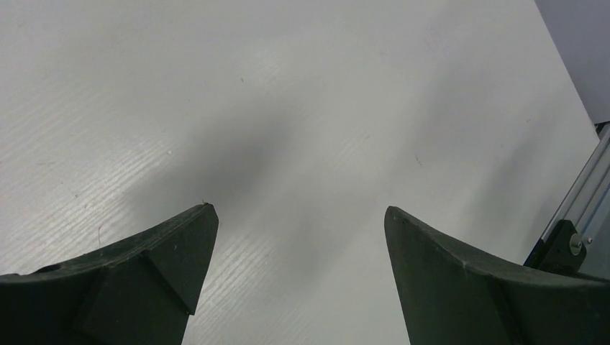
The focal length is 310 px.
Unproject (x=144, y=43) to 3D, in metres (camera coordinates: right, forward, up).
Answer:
(-0.119, 0.223, 0.096)

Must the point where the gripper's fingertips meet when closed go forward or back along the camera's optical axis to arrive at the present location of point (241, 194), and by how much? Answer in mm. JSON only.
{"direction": "forward", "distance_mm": 101}

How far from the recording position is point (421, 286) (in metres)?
0.099

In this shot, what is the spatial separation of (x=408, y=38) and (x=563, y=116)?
28.7 centimetres

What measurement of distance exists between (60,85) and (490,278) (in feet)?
0.845

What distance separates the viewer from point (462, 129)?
1.160ft

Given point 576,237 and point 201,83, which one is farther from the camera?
point 576,237

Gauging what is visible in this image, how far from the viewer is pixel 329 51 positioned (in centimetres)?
28.5

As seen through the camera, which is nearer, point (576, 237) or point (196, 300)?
point (196, 300)

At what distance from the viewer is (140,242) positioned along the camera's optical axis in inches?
3.70

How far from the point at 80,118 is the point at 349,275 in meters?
0.247

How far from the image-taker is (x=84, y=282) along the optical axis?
0.063m

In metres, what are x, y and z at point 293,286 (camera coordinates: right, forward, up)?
(-0.014, 0.267, -0.095)

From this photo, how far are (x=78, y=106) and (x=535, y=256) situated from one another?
0.519m

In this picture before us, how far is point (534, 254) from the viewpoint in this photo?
1.334 feet

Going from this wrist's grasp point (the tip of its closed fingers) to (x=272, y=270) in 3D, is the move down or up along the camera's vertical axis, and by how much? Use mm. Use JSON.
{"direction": "down", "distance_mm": 62}

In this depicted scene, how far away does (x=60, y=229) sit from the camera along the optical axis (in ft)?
0.662

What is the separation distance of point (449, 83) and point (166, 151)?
0.300 metres

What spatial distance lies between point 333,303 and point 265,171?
135 mm

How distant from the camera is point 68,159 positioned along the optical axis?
20.4 cm

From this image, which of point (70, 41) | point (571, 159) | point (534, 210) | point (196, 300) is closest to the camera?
point (196, 300)

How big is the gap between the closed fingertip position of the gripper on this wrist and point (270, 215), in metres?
0.115

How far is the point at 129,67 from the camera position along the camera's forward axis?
0.719 ft

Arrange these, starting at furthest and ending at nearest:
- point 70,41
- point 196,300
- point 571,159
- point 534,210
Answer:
point 571,159 → point 534,210 → point 70,41 → point 196,300

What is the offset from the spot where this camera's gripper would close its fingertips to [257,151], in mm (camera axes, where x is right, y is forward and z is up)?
(-38, 107, 37)

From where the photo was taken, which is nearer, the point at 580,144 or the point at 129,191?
the point at 129,191

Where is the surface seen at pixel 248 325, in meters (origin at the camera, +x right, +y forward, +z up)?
(-0.049, 0.251, -0.121)
